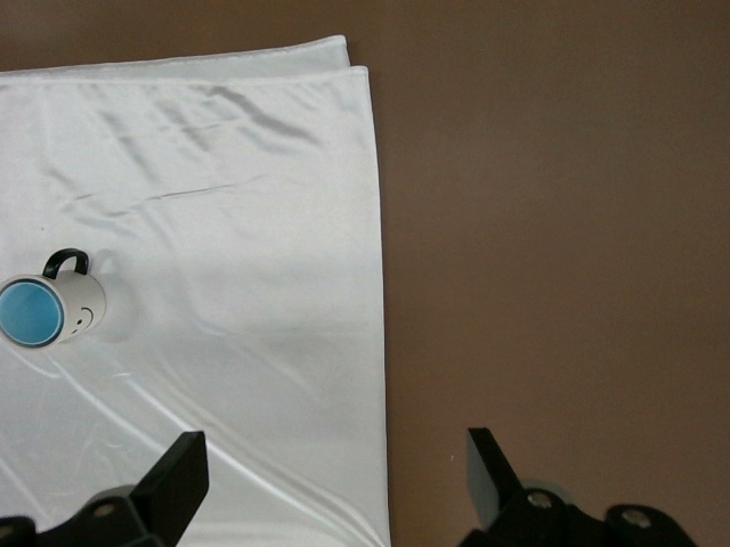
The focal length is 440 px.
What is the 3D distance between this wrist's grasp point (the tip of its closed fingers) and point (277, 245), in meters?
0.45

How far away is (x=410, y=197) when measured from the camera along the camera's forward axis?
0.57 meters

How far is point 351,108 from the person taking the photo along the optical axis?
1.825ft

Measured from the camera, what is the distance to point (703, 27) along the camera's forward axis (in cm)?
52.9

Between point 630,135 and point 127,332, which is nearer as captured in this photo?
point 630,135

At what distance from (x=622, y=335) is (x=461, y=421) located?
245 mm

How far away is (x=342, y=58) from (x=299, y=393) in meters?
0.45

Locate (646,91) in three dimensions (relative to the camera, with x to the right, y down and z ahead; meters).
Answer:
(0.345, -0.228, 0.542)

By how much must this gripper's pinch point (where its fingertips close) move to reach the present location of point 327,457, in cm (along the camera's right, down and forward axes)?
(-4.6, 20.0, 46.4)

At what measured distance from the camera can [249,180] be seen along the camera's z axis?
576 mm

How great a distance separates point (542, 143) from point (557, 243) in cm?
13.0

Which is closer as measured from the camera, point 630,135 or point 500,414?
point 630,135

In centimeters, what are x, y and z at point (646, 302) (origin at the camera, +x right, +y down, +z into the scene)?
(36.8, 3.6, 57.9)

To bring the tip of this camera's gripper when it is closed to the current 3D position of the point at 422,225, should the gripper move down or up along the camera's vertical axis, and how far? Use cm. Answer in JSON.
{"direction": "up", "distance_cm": 12.5}

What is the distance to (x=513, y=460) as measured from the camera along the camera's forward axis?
62.0 cm

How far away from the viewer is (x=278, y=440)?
627 millimetres

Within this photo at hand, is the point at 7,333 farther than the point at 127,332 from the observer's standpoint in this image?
No

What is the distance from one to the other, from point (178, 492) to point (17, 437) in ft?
2.34

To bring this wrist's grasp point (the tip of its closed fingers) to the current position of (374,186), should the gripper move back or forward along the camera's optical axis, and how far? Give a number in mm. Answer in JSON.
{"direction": "forward", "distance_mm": 407}

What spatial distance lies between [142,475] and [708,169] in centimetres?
88.1

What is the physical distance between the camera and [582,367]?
1.955 ft

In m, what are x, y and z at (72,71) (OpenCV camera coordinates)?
(-0.381, -0.264, 0.565)

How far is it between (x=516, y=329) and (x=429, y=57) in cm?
36.9

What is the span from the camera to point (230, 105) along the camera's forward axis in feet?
1.84

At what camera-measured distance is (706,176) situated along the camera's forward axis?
1.816 feet
